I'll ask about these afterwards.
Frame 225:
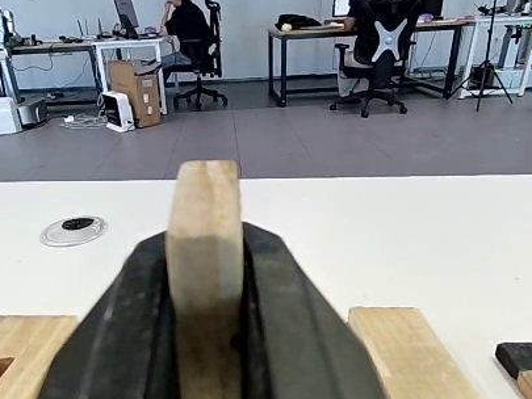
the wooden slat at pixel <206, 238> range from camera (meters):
0.07
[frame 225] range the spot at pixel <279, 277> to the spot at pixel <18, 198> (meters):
0.42
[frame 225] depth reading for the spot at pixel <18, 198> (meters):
0.39
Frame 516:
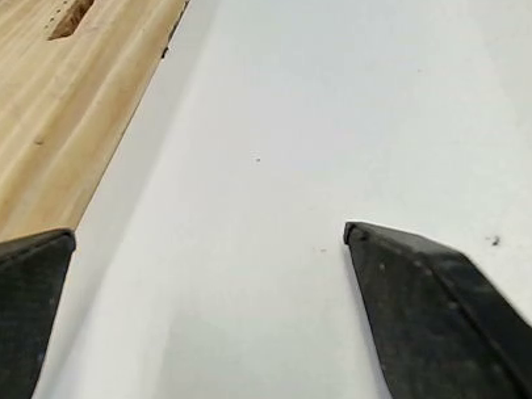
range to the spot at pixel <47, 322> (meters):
0.08
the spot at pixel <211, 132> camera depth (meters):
0.15
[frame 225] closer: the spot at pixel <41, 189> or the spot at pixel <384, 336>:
spot at pixel <384, 336>
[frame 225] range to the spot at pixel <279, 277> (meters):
0.07
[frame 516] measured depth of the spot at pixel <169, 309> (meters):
0.11
